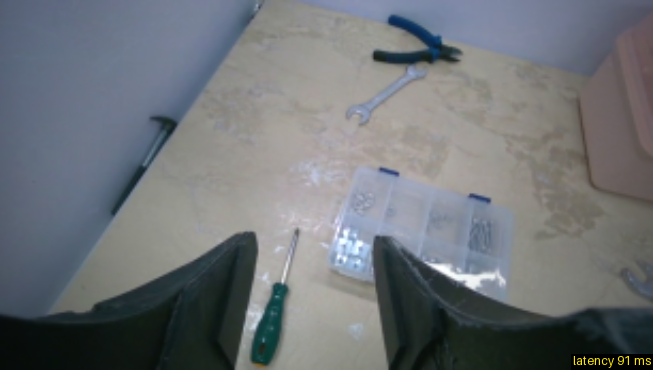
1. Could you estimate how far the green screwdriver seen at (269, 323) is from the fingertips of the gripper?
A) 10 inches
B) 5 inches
A
